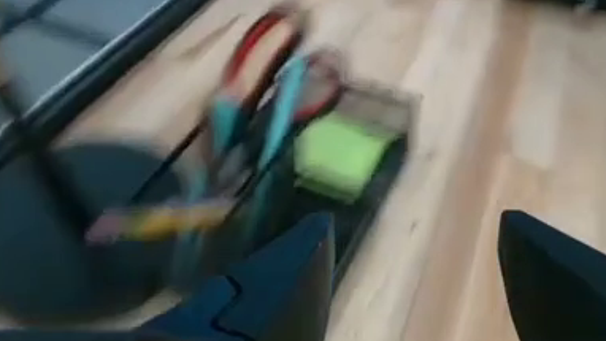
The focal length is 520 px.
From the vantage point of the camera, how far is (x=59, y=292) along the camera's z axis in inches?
13.51

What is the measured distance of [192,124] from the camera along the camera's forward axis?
1.569 feet

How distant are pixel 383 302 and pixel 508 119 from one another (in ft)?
0.76

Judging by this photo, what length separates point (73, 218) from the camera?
0.36 metres

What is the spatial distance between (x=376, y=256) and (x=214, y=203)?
0.13m

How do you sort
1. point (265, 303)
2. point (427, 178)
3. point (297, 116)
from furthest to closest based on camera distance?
point (427, 178) > point (297, 116) > point (265, 303)

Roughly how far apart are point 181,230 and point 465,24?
44.1 cm

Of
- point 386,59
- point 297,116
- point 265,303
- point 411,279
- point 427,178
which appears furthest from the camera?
point 386,59

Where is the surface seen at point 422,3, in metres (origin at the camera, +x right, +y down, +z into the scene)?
(0.149, -0.207, 0.617)

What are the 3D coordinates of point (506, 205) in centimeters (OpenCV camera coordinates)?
(16.8, 2.9, 40.7)

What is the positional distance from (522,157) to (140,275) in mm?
323

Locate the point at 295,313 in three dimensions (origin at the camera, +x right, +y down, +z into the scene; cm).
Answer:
(-0.1, 2.1, 7.6)

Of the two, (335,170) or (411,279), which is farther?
(335,170)

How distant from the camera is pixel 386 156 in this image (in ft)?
1.45

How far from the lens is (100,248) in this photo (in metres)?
0.36

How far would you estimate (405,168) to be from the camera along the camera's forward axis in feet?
1.43

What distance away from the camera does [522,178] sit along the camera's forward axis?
0.42 meters

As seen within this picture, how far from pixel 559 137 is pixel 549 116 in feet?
0.09

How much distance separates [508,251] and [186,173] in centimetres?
35.8

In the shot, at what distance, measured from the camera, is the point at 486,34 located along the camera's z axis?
57.0 centimetres

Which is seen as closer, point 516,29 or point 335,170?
point 335,170

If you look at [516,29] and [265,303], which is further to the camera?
[516,29]

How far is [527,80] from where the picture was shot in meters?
0.52
